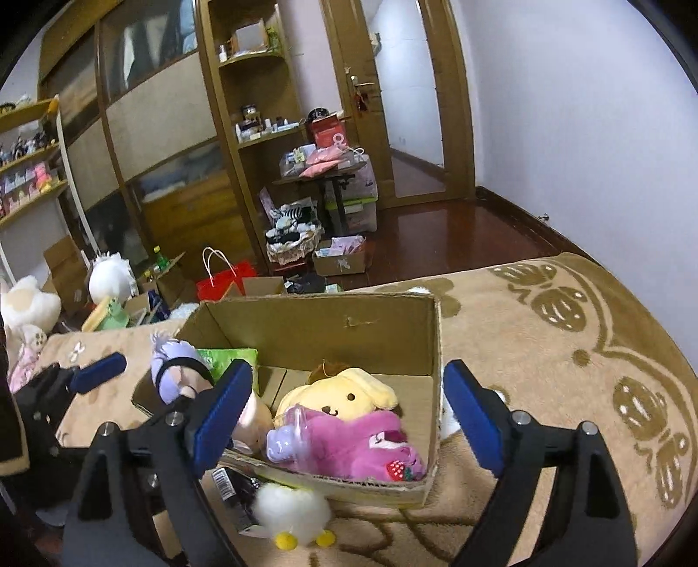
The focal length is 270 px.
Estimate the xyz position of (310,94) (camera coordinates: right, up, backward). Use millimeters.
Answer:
(-230, 1172, -1301)

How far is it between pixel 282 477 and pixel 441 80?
6.494 feet

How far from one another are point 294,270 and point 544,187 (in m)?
1.359

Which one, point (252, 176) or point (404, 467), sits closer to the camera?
point (404, 467)

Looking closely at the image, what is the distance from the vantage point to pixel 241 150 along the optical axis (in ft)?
3.343

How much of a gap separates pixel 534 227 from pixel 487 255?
1.325 feet

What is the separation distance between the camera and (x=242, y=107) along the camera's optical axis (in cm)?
102.9

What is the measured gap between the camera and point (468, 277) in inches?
14.13

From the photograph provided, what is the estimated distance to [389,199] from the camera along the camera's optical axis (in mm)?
1774

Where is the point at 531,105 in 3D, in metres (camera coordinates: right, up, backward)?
(0.935, 0.941, -0.887)

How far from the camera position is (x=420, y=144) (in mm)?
1605

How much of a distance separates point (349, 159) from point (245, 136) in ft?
1.591

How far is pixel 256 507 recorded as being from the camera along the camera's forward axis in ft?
0.445

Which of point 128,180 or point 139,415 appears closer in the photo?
point 139,415

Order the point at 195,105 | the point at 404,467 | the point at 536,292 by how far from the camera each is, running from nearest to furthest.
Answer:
the point at 404,467 → the point at 536,292 → the point at 195,105

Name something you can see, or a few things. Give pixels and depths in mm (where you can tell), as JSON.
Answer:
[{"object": "pink plush", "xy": [361, 444], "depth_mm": 161}, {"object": "yellow dog plush", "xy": [344, 392], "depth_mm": 206}, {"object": "green tissue pack", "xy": [227, 357]}, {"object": "cardboard box", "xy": [331, 327], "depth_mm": 236}, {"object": "purple toy", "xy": [284, 436], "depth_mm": 168}]

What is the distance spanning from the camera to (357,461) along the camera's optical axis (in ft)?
0.492

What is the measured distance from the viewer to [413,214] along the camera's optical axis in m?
1.719
